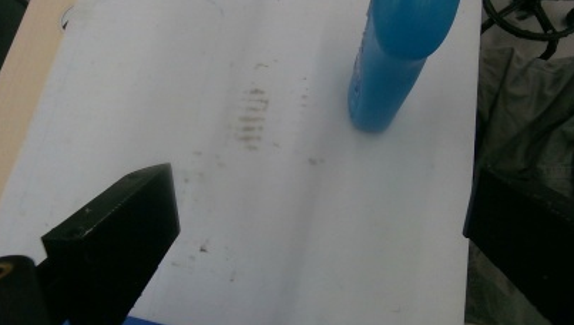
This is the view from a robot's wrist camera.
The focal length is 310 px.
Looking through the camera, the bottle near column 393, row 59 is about 20.2 cm away.
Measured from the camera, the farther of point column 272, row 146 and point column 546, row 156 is point column 546, row 156.
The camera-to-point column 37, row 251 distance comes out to 33.1 cm.
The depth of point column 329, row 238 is 30.8 cm.
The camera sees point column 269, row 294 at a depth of 30.0 cm.
